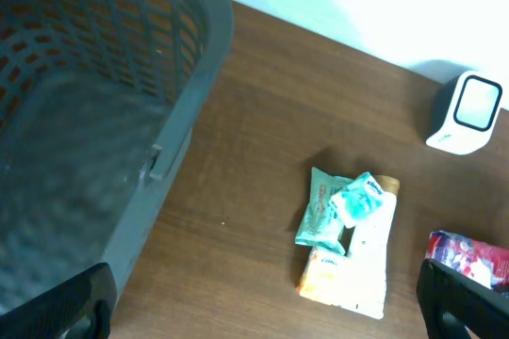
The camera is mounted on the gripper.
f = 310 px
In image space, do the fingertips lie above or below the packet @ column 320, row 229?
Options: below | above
below
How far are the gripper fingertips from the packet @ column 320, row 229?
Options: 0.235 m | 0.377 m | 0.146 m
0.377 m
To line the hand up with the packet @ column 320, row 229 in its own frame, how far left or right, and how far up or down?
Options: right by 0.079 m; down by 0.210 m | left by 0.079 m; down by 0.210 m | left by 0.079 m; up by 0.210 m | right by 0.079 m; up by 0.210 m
right by 0.079 m; down by 0.210 m
